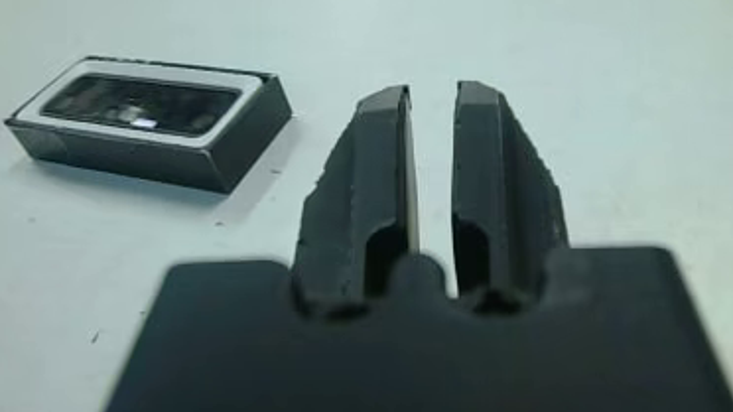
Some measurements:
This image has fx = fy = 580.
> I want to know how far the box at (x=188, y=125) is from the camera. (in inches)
Around 8.7 inches
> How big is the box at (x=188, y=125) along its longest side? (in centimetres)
Around 11.0 centimetres
